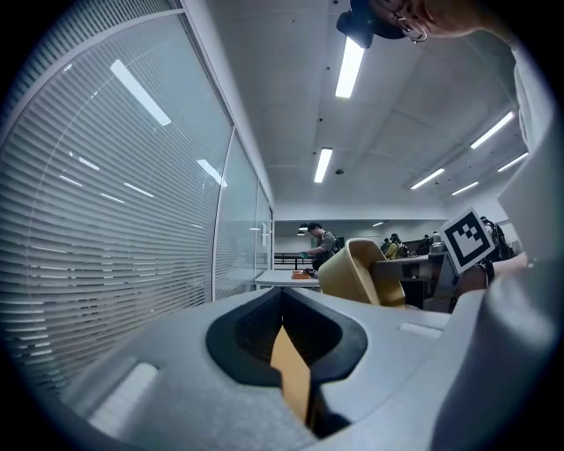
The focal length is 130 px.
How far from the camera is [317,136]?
2.742 meters

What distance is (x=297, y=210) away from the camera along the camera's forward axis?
4.332m

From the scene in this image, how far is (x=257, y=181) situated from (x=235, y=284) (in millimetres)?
1683

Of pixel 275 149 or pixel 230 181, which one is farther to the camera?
pixel 275 149

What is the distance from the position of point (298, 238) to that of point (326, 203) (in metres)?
1.827

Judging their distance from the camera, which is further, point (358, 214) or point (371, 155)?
point (358, 214)

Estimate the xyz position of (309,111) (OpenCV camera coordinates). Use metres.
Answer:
(0.533, -2.153, 2.081)

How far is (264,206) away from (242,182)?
4.412 ft

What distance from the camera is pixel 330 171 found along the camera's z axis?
4.020 meters

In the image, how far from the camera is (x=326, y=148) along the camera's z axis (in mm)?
2084

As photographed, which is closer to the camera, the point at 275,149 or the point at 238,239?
the point at 238,239

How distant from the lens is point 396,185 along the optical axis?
422.3 cm

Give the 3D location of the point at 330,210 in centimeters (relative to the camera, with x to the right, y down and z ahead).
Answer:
(163.0, -43.8, 426.4)

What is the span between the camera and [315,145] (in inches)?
119.61

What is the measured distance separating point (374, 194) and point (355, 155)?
6.097 feet

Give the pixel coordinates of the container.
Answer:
(363, 273)

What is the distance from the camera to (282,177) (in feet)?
13.886

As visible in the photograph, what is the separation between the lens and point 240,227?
4.648 ft
